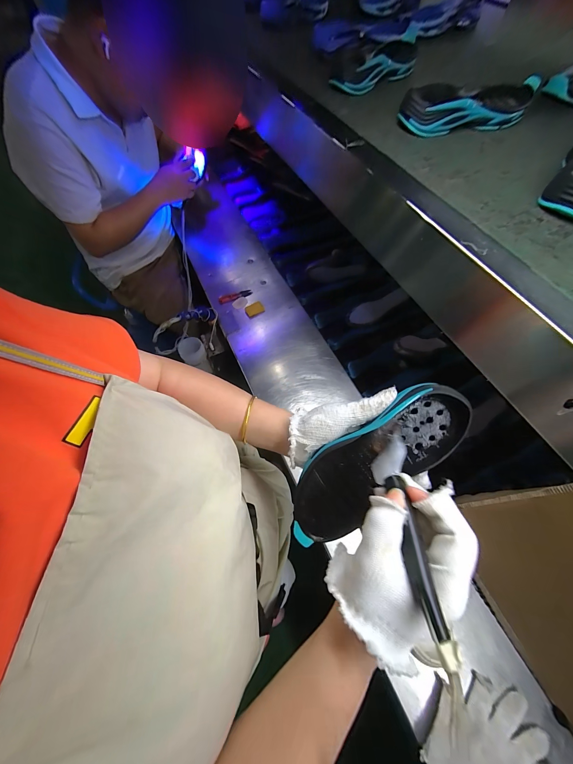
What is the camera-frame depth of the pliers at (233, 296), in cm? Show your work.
Opposite edges: (218, 300), (252, 292)
Real size across the view: about 10.4 cm
Size in the image = sqrt((252 - 218)^2 + (300 - 292)^2) = 35 px
Focal length: about 270 px
Distance = focal length * real size / size in the image = 270 * 10.4 / 35 = 80.2 cm
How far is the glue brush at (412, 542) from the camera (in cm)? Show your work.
Opposite edges: (390, 439), (449, 674)
Real size across the view: about 18.3 cm
Size in the image = sqrt((449 - 390)^2 + (674 - 439)^2) = 242 px
Distance = focal length * real size / size in the image = 270 * 18.3 / 242 = 20.4 cm
